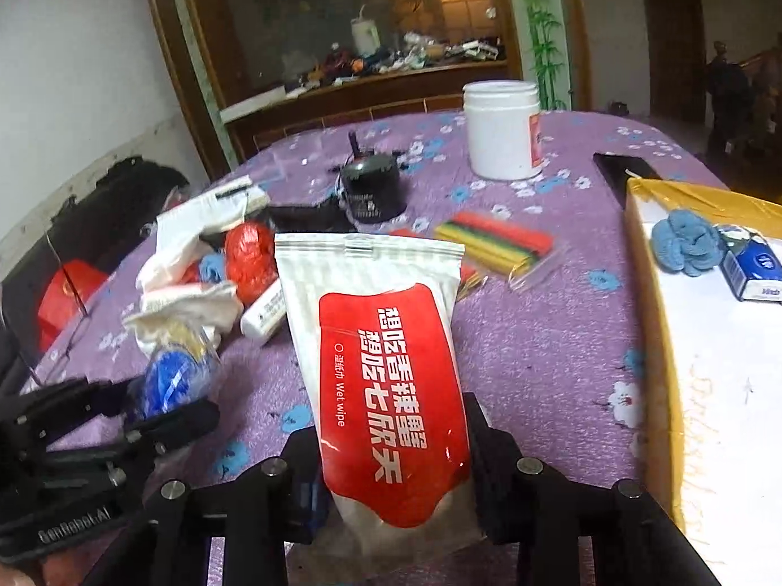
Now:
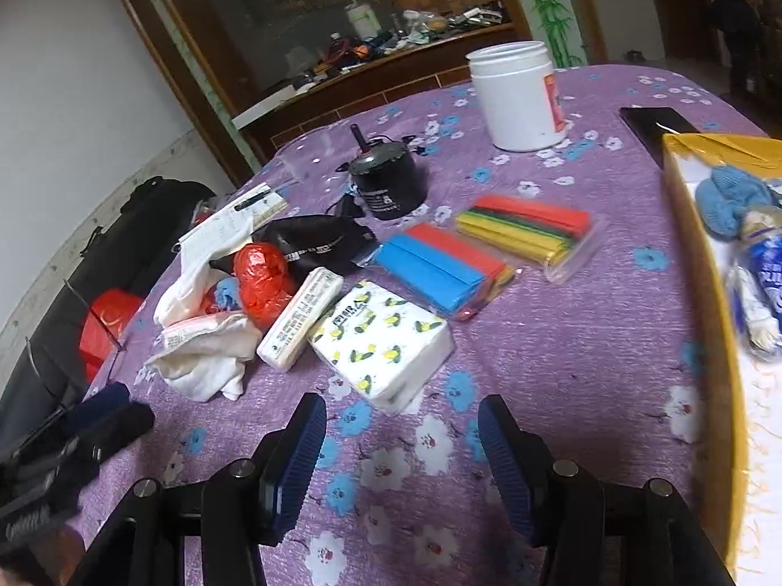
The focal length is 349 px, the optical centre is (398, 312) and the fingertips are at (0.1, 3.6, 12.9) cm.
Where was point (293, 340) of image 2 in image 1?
[278, 313]
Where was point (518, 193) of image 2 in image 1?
[491, 215]
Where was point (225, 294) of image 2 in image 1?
[210, 268]
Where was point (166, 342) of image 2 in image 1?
[144, 305]
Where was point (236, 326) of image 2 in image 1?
[224, 293]
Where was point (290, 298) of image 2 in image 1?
[277, 276]
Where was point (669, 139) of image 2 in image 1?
[633, 183]
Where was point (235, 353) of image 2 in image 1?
[215, 322]
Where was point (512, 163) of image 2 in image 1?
[488, 189]
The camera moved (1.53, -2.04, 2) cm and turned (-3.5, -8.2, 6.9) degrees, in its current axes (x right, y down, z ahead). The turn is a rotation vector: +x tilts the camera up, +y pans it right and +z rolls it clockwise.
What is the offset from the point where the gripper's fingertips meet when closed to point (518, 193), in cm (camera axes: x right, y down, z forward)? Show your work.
In image 1: (491, 215)
Lens distortion: too large to triangulate
Depth by eye: about 24.2 cm
Right of the camera: about 9.1 cm
Down from the camera: about -9.0 cm
Offset = (right, down, depth) - fingertips = (9.1, -9.0, 24.2) - (0.1, 3.6, 12.9) = (9.0, -12.6, 11.3) cm
Between the fingers? no
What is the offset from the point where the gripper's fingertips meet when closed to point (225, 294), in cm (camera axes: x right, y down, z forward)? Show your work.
In image 1: (210, 268)
Lens distortion: too large to triangulate
Depth by eye: about 24.3 cm
Right of the camera: about -13.2 cm
Down from the camera: about -1.3 cm
Offset = (right, down, depth) - fingertips = (-13.2, -1.3, 24.3) - (0.1, 3.6, 12.9) = (-13.3, -4.9, 11.4) cm
Between the fingers? no
